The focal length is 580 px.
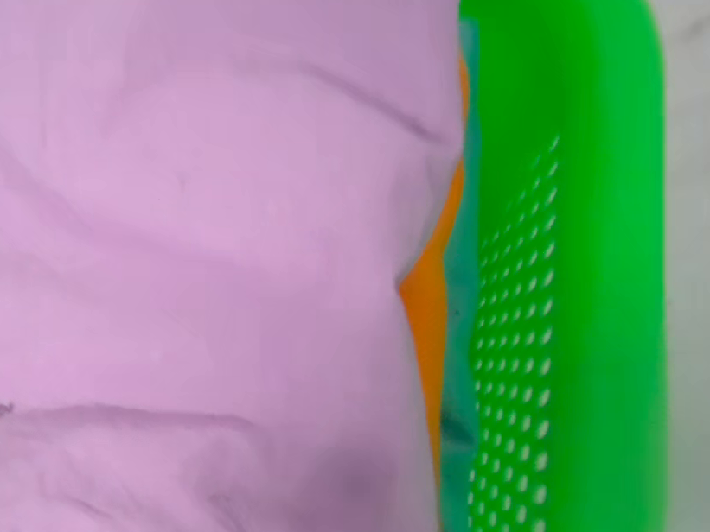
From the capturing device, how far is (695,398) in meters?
0.23

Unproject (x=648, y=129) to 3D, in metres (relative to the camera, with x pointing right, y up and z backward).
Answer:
(0.063, 0.027, -0.171)

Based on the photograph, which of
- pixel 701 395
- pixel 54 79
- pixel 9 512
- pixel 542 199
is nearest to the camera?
pixel 9 512

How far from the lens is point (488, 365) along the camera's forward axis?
19.4 cm

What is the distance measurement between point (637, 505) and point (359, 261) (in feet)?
0.24

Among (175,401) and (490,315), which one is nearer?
(175,401)

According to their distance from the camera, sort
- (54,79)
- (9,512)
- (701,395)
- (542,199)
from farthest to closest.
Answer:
(701,395) > (542,199) > (54,79) > (9,512)

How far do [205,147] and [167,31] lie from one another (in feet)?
0.10

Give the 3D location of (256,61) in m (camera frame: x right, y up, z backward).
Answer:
(-0.026, 0.048, -0.157)

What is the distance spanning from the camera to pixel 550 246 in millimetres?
176

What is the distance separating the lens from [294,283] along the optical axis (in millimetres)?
153

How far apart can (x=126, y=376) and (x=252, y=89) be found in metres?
0.08

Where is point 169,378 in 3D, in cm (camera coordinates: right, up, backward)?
(-5.0, -2.8, -15.2)

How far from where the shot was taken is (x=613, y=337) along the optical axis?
0.15 meters

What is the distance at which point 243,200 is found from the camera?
154 millimetres

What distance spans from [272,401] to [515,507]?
0.07 metres

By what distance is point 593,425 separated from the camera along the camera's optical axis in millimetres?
148

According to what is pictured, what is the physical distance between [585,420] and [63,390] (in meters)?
0.13

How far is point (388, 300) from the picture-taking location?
14.9 cm

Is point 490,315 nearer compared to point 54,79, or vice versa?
point 54,79

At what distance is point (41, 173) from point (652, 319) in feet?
0.52

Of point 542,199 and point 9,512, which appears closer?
point 9,512

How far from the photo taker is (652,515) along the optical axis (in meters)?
0.14
